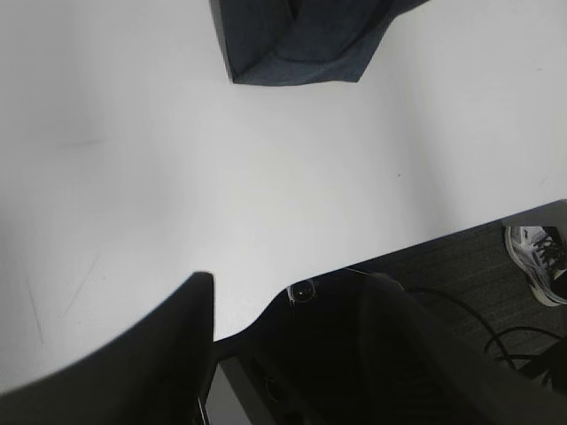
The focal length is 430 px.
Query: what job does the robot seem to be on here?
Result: It seems to be handling a piece of fabric on the table, maybe to fold or move it.
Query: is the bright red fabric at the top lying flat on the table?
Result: The fabric at the top is dark, close to navy or black, not bright red.
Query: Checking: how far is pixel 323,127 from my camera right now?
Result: The depth of pixel 323,127 is 410 mm.
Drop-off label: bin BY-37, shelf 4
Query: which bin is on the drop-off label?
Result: The label says bin BY-37.
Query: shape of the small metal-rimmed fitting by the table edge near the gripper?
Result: round
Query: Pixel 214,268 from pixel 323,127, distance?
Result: Pixel 214,268 and pixel 323,127 sit about 164 mm from each other.
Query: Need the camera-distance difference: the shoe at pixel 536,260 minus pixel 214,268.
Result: Seen from the camera, the shoe at pixel 536,260 lies further off than pixel 214,268 by about 827 mm.
